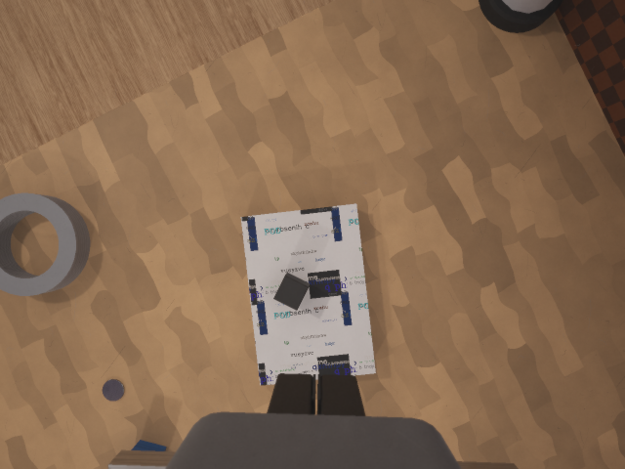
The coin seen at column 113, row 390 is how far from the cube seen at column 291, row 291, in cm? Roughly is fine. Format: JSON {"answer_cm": 25}
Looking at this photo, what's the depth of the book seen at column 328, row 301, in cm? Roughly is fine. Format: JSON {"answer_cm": 38}
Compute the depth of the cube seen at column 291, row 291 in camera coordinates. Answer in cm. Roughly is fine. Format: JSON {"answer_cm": 36}
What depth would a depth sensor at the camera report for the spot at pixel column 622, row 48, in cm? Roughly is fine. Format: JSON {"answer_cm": 35}
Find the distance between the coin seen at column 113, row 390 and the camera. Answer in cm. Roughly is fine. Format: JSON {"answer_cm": 41}
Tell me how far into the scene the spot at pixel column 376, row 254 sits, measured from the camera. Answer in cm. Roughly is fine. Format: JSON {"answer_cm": 41}
